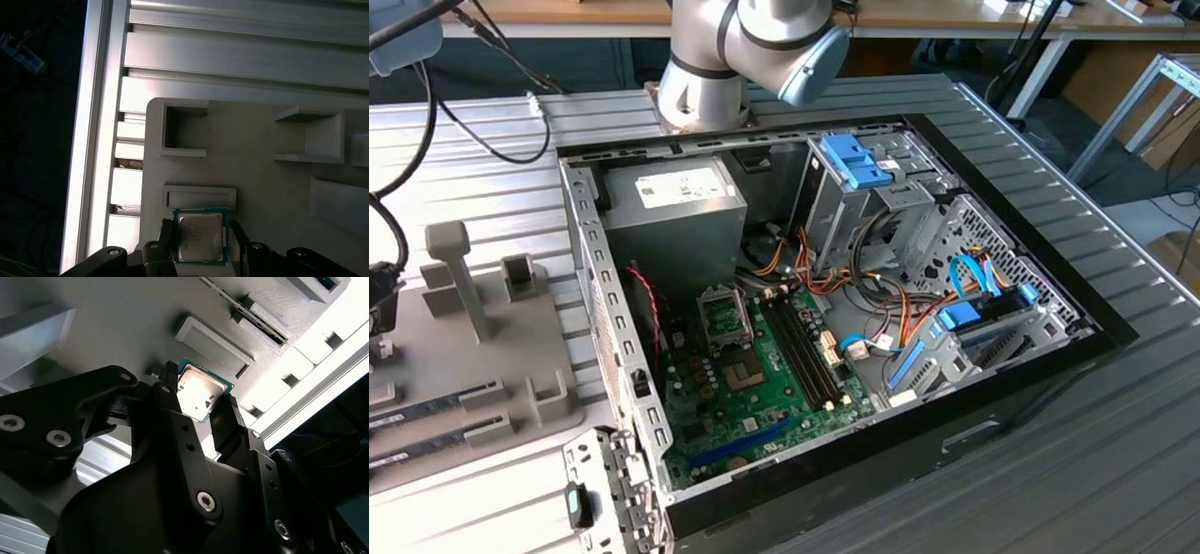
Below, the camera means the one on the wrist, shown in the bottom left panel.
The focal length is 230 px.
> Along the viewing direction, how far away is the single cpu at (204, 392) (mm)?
151 millimeters.
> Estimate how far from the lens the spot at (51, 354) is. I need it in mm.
175 millimeters.
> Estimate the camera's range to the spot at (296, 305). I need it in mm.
149 millimeters.
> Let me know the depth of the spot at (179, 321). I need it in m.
0.158 meters.
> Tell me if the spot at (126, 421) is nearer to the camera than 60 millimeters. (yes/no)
No.
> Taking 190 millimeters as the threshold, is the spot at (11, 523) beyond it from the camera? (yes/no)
Yes.
